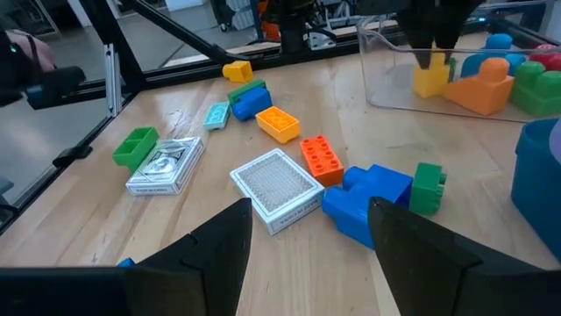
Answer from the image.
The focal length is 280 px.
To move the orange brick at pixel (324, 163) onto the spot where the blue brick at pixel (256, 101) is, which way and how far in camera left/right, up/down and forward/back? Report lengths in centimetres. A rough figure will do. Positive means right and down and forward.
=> (-8, -9, 13)
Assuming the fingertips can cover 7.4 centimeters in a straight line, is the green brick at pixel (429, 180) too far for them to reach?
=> Yes
